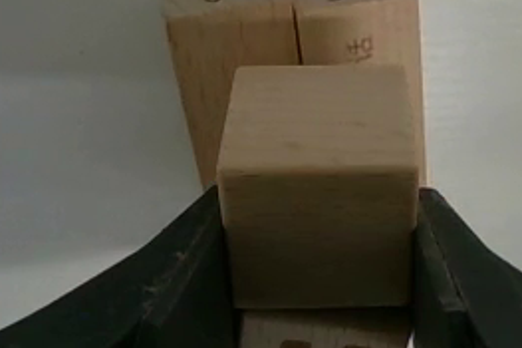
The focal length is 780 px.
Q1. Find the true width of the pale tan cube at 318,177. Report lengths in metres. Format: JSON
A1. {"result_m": 0.029}

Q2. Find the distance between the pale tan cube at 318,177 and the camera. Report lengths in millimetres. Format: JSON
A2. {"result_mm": 114}

